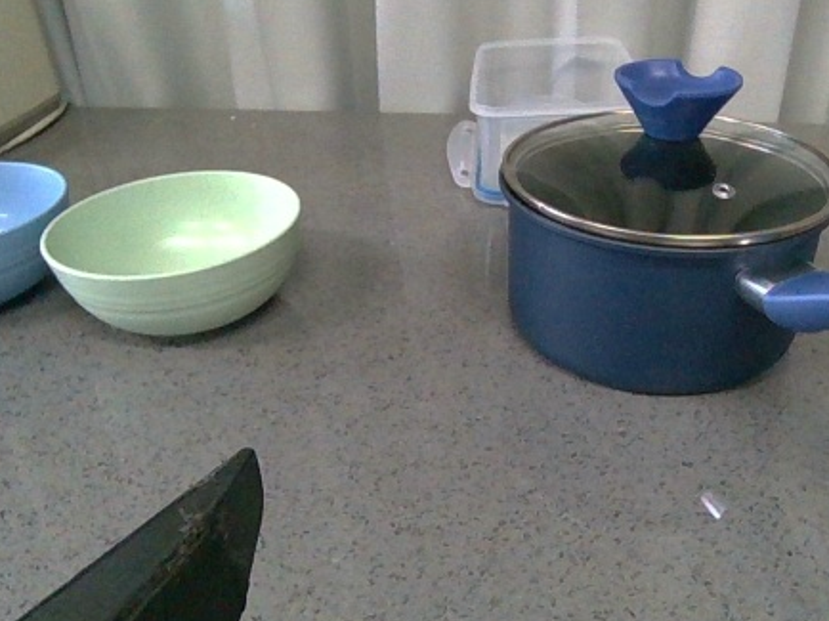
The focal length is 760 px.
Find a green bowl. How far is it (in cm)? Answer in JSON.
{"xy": [178, 253], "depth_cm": 47.7}
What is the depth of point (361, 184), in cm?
60.6
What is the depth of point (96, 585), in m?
0.073
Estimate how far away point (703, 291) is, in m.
0.337
